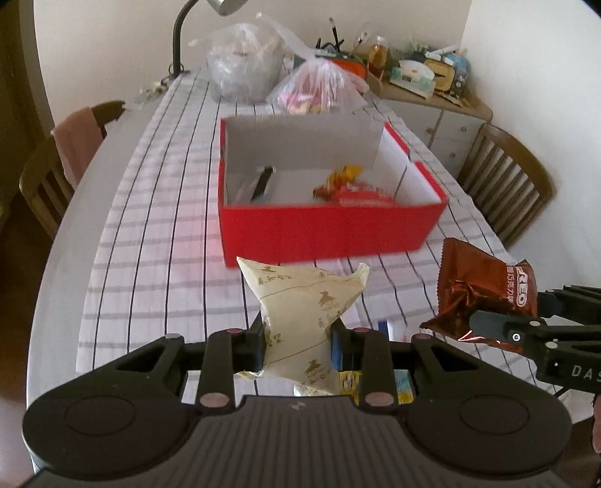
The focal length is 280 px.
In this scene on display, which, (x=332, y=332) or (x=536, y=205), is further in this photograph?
(x=536, y=205)

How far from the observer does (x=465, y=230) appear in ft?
1.42

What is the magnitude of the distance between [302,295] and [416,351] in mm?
57

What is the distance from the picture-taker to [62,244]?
0.32m

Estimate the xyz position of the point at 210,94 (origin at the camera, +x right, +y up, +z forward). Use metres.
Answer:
(-0.250, 0.448, 0.694)

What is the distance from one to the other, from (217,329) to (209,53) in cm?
66.2

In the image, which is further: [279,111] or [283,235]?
[279,111]

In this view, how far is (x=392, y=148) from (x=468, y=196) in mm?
223

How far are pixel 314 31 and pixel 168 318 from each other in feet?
3.49

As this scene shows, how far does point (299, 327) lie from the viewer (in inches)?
4.68

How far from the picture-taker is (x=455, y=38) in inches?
34.32

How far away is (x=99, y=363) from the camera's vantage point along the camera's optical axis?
23.6 centimetres

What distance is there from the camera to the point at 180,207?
1.295ft

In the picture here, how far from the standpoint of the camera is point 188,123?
22.35 inches

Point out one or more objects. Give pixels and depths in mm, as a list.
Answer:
- cream snack packet (304, 300): 123 mm
- striped cloth (158, 225): 368 mm
- red box (331, 233): 312 mm

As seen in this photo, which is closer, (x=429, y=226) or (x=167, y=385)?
(x=167, y=385)

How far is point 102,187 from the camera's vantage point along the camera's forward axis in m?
0.41

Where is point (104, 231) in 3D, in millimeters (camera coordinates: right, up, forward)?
(-289, 28, 349)
